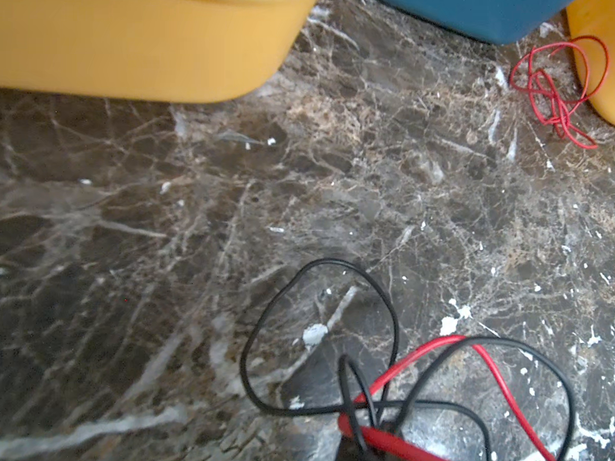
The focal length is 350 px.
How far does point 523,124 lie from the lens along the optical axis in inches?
7.71

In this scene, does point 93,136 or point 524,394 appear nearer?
point 93,136

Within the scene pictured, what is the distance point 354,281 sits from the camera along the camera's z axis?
136 mm

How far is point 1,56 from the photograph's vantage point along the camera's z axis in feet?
0.311

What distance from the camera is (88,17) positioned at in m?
0.082

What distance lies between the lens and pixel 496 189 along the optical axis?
0.175 meters

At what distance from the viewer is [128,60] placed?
0.098 m

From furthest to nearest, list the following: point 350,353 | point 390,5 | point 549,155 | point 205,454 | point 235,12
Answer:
point 549,155
point 390,5
point 350,353
point 205,454
point 235,12

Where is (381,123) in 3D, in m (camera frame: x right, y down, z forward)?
(0.035, -0.046, 0.159)

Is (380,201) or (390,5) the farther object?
(390,5)

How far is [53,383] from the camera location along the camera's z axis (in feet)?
0.337

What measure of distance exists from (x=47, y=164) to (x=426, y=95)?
154 mm

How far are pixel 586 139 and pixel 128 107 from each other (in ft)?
0.892

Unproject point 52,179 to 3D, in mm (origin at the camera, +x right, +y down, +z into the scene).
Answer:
(-71, -13, 114)

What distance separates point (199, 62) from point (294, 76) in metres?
0.055

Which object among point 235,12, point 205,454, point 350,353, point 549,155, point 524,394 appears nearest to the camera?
point 235,12

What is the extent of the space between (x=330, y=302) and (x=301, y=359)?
22mm

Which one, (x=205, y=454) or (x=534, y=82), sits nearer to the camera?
(x=205, y=454)

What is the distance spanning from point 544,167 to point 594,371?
11.7 cm

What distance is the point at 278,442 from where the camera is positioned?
11.5cm

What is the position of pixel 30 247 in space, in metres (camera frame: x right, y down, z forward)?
(-0.073, 0.005, 0.109)

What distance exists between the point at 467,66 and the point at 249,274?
0.164 metres

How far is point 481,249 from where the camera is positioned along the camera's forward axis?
0.163m
